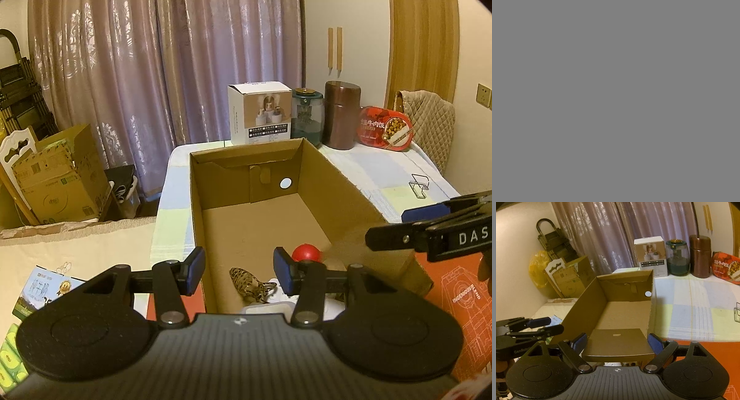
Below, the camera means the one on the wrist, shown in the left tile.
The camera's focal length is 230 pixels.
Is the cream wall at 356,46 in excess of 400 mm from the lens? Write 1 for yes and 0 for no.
1
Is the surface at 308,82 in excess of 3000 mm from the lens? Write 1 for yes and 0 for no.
0
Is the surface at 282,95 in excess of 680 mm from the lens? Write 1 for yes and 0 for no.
0
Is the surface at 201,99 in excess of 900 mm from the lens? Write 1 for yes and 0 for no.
1
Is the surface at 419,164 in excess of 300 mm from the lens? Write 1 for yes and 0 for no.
1
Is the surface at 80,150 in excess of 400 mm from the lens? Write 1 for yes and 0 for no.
1
